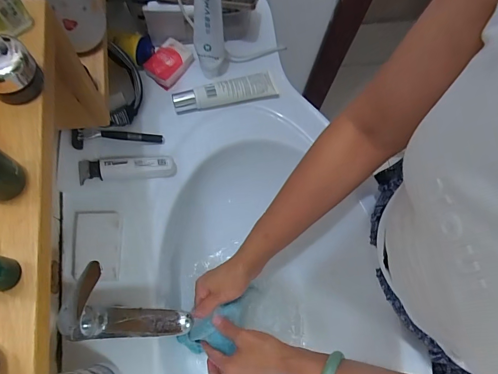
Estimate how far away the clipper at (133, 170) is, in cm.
53.3
